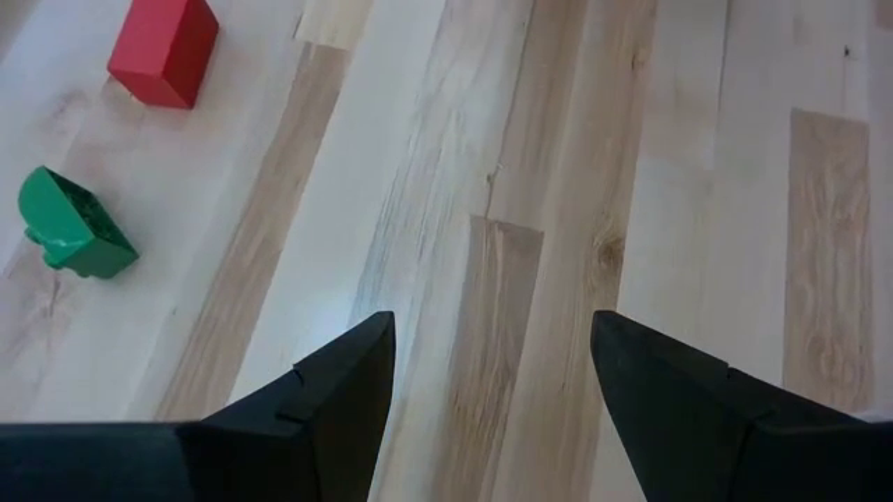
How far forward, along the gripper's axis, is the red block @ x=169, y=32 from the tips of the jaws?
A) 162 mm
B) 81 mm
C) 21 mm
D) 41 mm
A) 162 mm
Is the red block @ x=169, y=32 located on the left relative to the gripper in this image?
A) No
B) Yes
B) Yes
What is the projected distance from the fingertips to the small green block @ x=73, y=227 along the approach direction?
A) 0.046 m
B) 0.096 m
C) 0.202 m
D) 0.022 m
B) 0.096 m
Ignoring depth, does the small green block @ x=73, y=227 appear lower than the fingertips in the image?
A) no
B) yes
A) no
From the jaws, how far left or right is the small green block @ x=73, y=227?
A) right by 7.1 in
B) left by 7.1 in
B) left by 7.1 in
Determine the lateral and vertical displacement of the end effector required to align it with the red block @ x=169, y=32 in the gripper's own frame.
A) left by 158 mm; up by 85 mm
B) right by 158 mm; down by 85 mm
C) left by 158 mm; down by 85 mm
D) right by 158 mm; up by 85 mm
A) left by 158 mm; up by 85 mm
